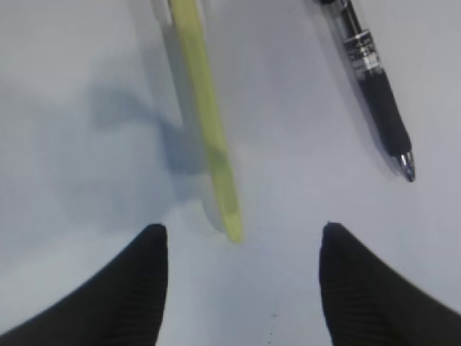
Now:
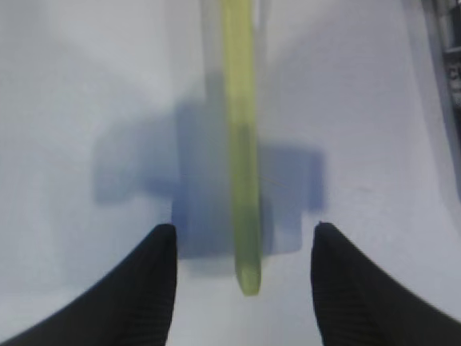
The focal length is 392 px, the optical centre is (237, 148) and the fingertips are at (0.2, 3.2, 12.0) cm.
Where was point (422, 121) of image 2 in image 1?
[337, 94]
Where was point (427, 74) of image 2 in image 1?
[334, 60]
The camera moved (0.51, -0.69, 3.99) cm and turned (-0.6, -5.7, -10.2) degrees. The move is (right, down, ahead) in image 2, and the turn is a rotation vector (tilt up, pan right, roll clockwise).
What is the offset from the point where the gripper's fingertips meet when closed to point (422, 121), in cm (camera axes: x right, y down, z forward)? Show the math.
Match in image 1: (337, 94)
Lens distortion: small
Without the rotation = (337, 94) rotated by (0.6, 5.7, 10.2) degrees = (388, 111)
Disparity in x = 388 - 422 = -34 px
Pixels from centre = 388 - 237 = 151 px
Depth = (focal length · move right - pixels from centre · move ahead) / disparity = (392 · 0.51 - 151 · 3.99) / (-34) = (199.92 - 602.49) / (-34) = -402.57 / (-34) = 11.8 cm
Right of the camera = (x - centre x) · depth / focal length = (422 - 237) · 11.8 / 392 = 5.6 cm
Down from the camera = (y - centre y) · depth / focal length = (121 - 148) · 11.8 / 392 = -0.8 cm
Offset = (right, down, depth) - fingertips = (5.6, -0.8, 11.8) - (0.2, 3.2, 12.0) = (5.4, -4.0, -0.2) cm
Would the fingertips close on that exact spot? no
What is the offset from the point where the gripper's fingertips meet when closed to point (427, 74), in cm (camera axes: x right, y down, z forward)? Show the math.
Match in image 1: (334, 60)
Lens distortion: small
Without the rotation = (334, 60) rotated by (0.6, 5.7, 10.2) degrees = (392, 76)
Disparity in x = 392 - 427 = -35 px
Pixels from centre = 392 - 237 = 155 px
Depth = (focal length · move right - pixels from centre · move ahead) / disparity = (392 · 0.51 - 155 · 3.99) / (-35) = (199.92 - 618.45) / (-35) = -418.53 / (-35) = 12.0 cm
Right of the camera = (x - centre x) · depth / focal length = (427 - 237) · 12.0 / 392 = 5.8 cm
Down from the camera = (y - centre y) · depth / focal length = (74 - 148) · 12.0 / 392 = -2.3 cm
Offset = (right, down, depth) - fingertips = (5.8, -2.3, 12.0) - (0.2, 3.2, 12.0) = (5.6, -5.5, 0.0) cm
Would the fingertips close on that exact spot? no
